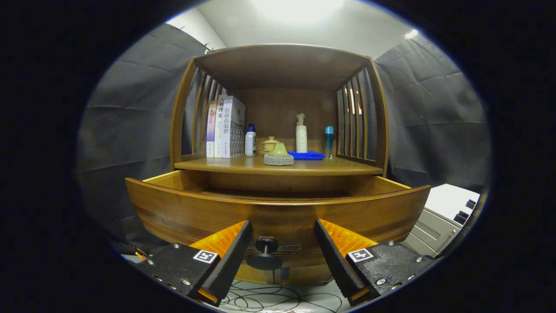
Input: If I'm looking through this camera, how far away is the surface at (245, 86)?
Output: 56.1cm.
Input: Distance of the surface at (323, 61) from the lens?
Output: 31.8cm.
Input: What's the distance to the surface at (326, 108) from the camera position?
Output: 60.2cm.
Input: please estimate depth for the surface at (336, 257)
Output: 7.1cm.
